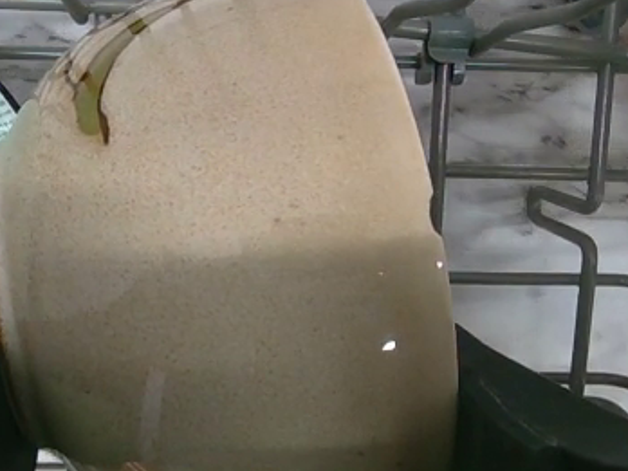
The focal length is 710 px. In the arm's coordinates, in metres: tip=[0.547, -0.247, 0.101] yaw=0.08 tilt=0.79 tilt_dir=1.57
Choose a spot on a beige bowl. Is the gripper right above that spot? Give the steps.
Beige bowl: pixel (212, 251)
Going straight down, the gripper lands at: (224, 305)
Error right in the image ≈ -0.004 m
Error up in the image ≈ 0.018 m
Image right, in the arm's axes = (cos(yaw), sin(yaw)) = (cos(0.08), sin(0.08)) = (0.997, 0.080)
Image up, in the arm's axes = (-sin(yaw), cos(yaw)) = (-0.080, 0.997)
Move = error right × image right + error up × image up = -0.004 × (0.997, 0.080) + 0.018 × (-0.080, 0.997) = (-0.005, 0.018) m
Target = tip + move = (0.547, -0.247) + (-0.005, 0.018) = (0.542, -0.229) m
Length of the move = √((-0.005)² + 0.018²) = 0.019 m
Lined up (within 0.02 m)? 0.019 < 0.02, so yes
